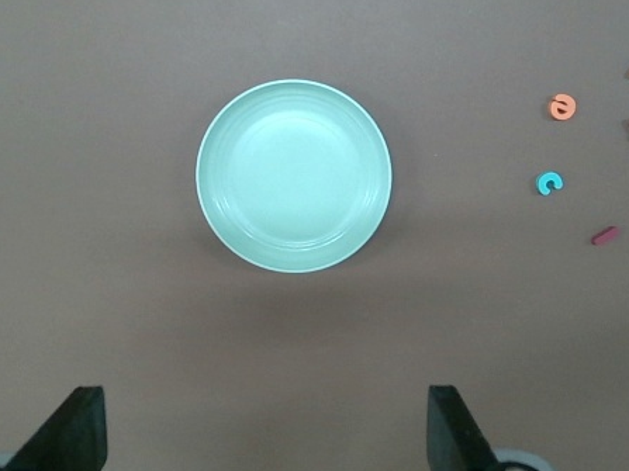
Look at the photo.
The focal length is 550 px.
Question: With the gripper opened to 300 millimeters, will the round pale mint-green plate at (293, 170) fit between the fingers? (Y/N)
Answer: Y

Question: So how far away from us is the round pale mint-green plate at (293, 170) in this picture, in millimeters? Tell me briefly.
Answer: From the lens, the round pale mint-green plate at (293, 170) is about 572 millimeters away.

